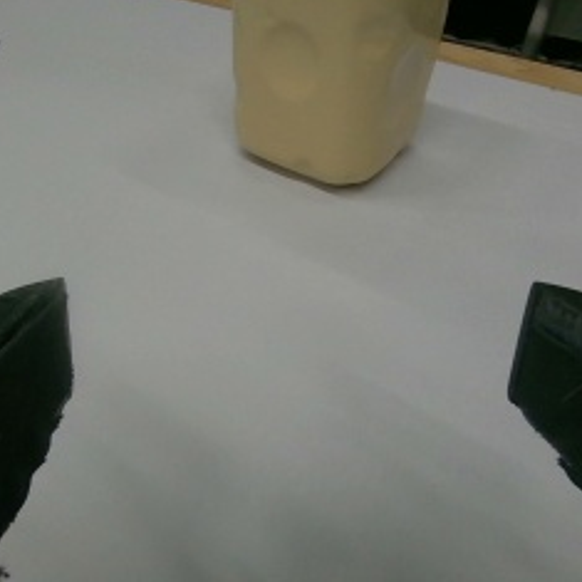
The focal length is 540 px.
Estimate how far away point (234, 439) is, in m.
0.175
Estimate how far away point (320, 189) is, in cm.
27.6
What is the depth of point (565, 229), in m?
0.251
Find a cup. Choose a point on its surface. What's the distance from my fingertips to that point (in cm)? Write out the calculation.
Where the fingertips would meet: at (279, 315), depth ≈ 11.2 cm
Cup: at (340, 73), depth ≈ 22.7 cm
Forward = object depth − fingertip depth = 22.7 − 11.2 = 11.5 cm
Right of the fingertips ≈ 3.5 cm
Down from the fingertips ≈ -9.6 cm
Distance = √(forward² + right² + down²) = √(11.5² + 3.5² + (-9.6)²) = 15.4 cm
